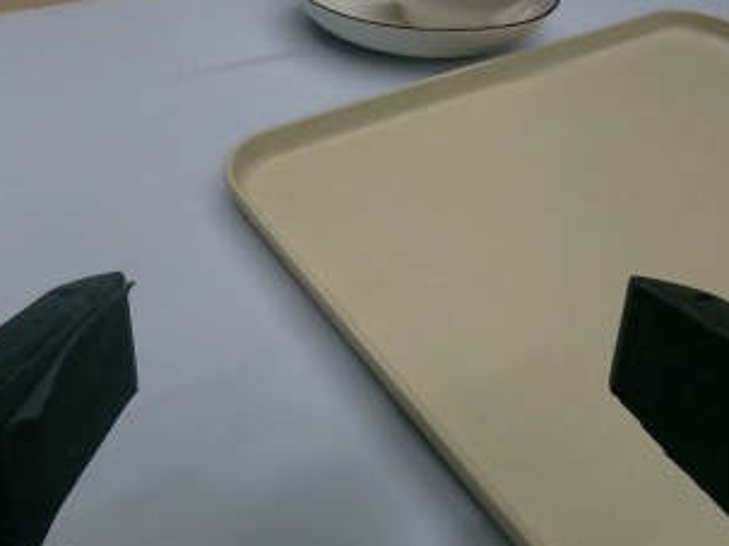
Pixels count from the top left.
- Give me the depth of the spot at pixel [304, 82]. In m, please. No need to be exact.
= 0.31
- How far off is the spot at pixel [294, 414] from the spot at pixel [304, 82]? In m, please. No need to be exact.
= 0.21
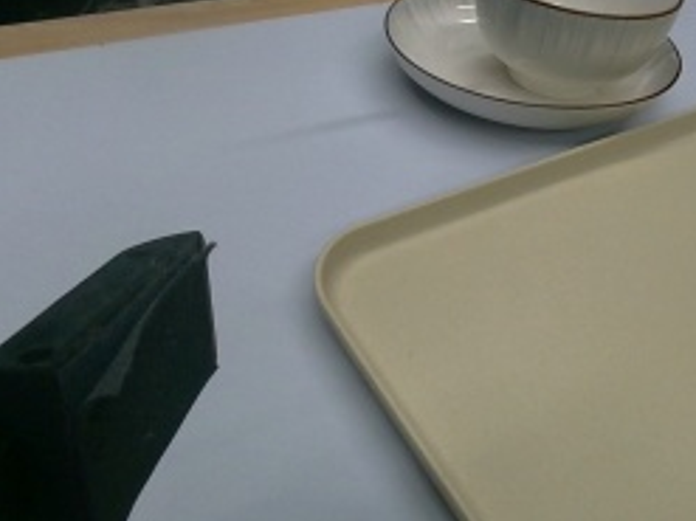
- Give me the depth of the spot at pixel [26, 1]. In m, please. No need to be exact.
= 1.42
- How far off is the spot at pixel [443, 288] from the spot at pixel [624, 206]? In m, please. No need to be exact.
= 0.11
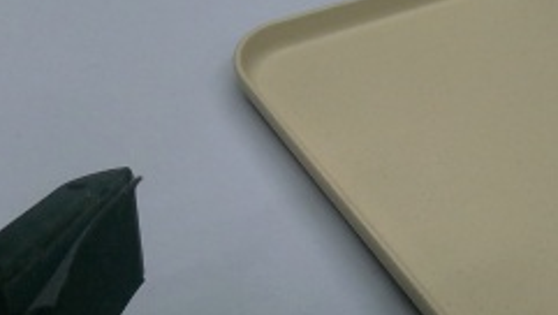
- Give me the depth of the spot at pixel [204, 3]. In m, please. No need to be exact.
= 0.29
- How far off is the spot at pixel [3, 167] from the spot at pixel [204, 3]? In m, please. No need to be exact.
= 0.14
